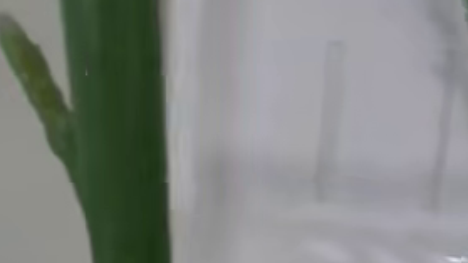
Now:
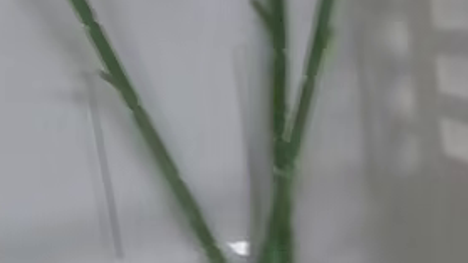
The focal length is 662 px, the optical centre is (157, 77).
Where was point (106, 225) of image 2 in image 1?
[431, 182]
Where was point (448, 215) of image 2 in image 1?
out of view
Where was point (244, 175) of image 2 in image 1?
out of view
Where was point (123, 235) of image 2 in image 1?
[443, 194]
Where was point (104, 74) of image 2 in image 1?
out of view
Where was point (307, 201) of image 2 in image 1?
out of view
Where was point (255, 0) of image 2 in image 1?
out of view
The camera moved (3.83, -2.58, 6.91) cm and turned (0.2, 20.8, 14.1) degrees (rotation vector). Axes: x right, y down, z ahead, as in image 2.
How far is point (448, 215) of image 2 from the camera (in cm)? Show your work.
Same point in image 1: out of view, so can't triangulate
Estimated depth ≈ 26.0 cm
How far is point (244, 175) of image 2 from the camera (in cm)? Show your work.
Same point in image 1: out of view, so can't triangulate
Estimated depth ≈ 25.6 cm
